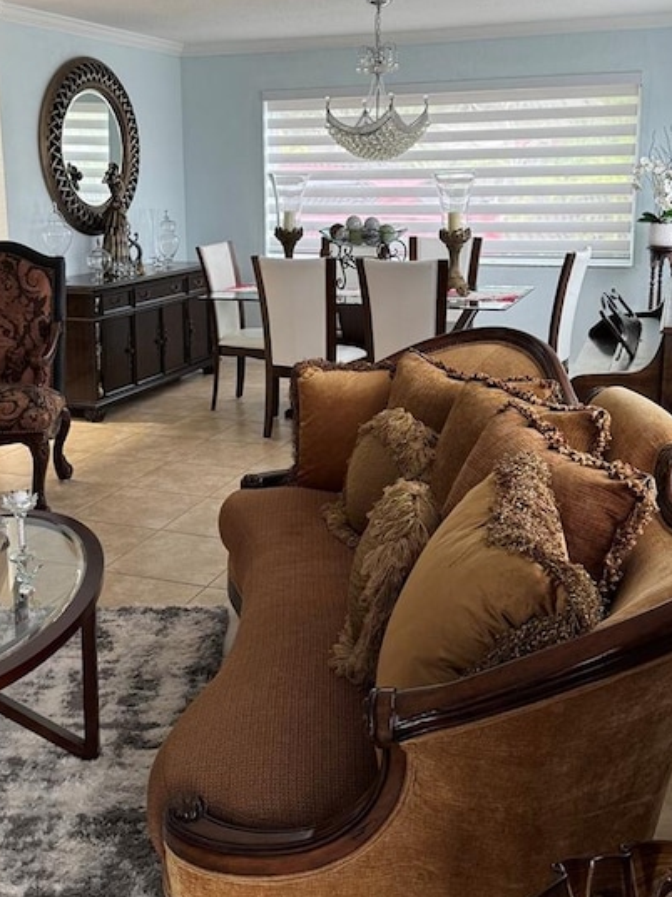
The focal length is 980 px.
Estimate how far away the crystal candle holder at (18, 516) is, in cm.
252.5
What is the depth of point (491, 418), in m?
2.14
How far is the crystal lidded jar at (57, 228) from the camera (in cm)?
602.7
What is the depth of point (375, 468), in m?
2.48
